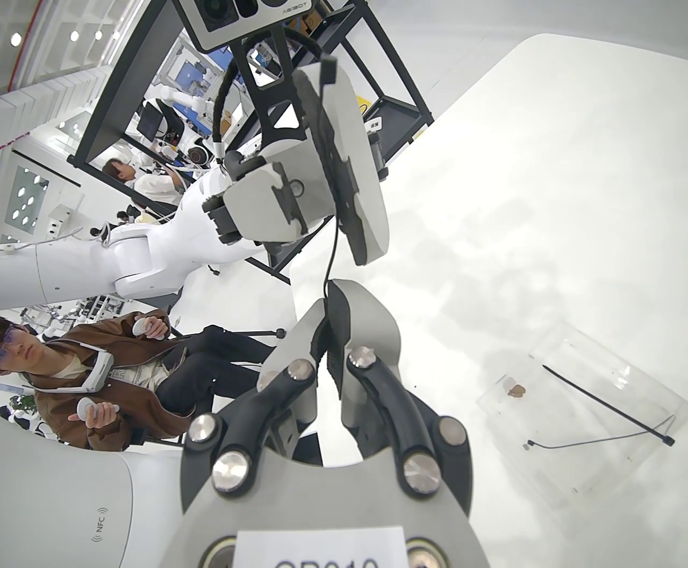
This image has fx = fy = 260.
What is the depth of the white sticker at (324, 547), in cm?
4.8
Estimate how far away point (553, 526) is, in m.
0.173
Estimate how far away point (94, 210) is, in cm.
315.6
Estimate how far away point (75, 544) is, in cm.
26.3
